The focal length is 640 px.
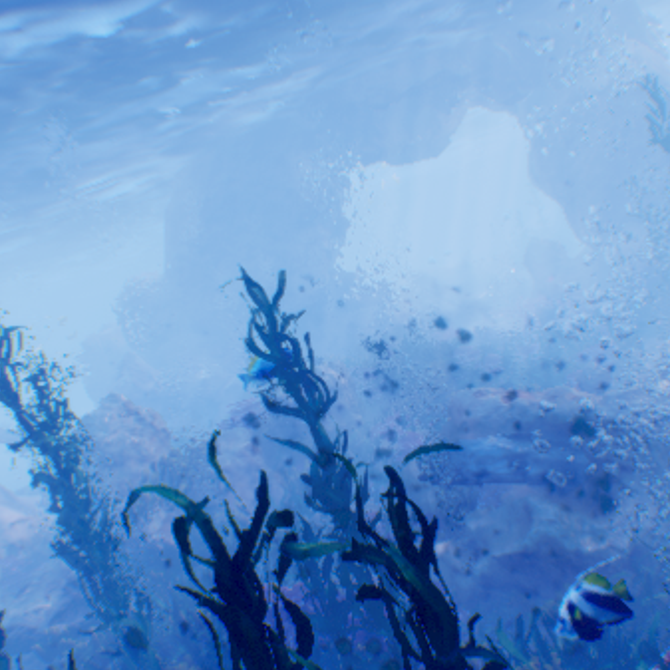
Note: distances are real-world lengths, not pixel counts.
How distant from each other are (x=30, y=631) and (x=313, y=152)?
23.1 m

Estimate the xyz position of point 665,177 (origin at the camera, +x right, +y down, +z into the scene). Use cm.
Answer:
(1361, -643, 2609)

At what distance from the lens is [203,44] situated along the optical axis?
18.1 meters

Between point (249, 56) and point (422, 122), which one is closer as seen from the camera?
point (249, 56)

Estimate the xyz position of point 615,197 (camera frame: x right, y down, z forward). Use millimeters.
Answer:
(12234, -5931, 27627)

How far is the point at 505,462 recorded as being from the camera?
1123 cm

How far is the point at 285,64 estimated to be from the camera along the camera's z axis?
72.5 ft

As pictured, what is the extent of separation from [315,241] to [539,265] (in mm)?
11913

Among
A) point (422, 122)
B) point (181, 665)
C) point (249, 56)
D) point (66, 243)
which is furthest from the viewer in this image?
point (66, 243)

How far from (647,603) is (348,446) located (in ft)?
31.2

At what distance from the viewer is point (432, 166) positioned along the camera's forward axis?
7871 centimetres

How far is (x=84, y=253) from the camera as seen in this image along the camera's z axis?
50823 millimetres

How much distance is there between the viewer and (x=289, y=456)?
56.4ft

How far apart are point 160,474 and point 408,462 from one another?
593 cm

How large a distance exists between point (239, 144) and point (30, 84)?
45.6 feet

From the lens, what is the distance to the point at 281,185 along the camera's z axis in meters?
30.4

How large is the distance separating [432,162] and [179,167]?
47.2m

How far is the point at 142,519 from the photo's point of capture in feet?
44.4

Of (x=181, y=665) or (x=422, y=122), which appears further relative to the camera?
(x=422, y=122)

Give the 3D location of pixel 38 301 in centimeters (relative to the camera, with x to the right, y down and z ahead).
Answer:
(-3558, -392, 7800)

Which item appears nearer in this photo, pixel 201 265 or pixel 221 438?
pixel 221 438

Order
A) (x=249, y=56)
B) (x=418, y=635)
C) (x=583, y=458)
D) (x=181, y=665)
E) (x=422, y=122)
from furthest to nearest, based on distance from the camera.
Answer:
(x=422, y=122)
(x=249, y=56)
(x=583, y=458)
(x=181, y=665)
(x=418, y=635)

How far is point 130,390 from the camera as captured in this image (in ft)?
94.5
